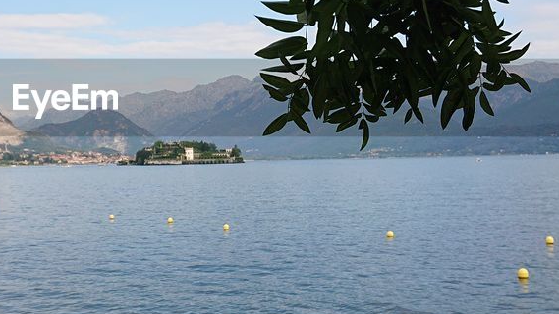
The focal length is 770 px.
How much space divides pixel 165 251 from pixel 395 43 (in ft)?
207

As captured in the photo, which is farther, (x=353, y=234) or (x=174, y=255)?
(x=353, y=234)

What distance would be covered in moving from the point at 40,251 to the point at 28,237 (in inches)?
487

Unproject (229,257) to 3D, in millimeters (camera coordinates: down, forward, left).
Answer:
(7842, 60810, 4034)

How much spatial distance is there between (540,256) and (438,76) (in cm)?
6155

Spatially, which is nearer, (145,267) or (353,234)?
(145,267)

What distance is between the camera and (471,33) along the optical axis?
2.94 meters

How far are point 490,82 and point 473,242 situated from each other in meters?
69.7

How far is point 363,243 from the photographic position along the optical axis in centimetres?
7122

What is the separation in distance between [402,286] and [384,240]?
24710 mm

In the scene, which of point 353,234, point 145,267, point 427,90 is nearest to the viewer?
point 427,90

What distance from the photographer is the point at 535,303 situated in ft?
142

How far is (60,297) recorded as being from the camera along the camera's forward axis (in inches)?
1698

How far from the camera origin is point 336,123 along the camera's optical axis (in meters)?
3.37

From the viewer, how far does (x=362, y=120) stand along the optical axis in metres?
3.27

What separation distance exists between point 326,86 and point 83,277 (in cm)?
5025

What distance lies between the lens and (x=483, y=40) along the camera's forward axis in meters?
3.10

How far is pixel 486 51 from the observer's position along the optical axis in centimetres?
322

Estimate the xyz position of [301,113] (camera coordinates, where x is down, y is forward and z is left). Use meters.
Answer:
(-0.18, 3.11, -0.08)

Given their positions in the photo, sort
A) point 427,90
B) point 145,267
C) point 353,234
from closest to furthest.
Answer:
point 427,90, point 145,267, point 353,234

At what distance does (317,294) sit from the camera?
1760 inches

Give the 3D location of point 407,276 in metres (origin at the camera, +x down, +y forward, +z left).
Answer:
(7.70, 52.44, -8.14)
